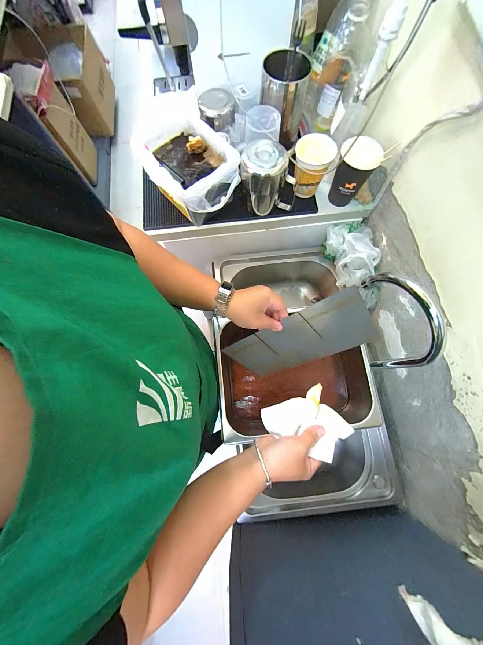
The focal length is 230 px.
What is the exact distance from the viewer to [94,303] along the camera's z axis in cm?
17.8

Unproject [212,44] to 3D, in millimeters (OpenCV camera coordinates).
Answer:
(-78, -739, 620)

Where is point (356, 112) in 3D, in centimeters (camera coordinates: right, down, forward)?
(25.9, -47.0, 52.3)

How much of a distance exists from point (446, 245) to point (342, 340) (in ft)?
0.895

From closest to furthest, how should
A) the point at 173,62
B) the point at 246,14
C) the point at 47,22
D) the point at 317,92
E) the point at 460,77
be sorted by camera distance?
the point at 460,77, the point at 246,14, the point at 317,92, the point at 173,62, the point at 47,22

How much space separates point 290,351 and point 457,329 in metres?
0.306

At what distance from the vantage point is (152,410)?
0.171 m

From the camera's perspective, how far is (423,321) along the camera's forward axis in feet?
1.649

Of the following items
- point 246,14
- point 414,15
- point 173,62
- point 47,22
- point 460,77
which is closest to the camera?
point 414,15

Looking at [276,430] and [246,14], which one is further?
[246,14]

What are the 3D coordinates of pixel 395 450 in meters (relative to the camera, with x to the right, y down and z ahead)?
(0.430, 0.358, 0.652)

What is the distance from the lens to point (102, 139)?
178.7cm

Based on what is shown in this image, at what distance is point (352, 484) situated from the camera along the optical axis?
56.9cm

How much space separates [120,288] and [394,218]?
0.621 meters

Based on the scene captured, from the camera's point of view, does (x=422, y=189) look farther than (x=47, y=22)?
No

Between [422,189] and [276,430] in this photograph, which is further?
[422,189]

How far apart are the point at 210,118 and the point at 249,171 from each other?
0.213 meters

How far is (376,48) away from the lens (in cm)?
40.3

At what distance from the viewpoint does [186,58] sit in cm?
67.8

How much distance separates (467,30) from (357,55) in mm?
245

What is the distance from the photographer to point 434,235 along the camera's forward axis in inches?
17.84

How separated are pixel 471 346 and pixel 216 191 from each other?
1.917 feet

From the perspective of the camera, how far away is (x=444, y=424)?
18.75 inches
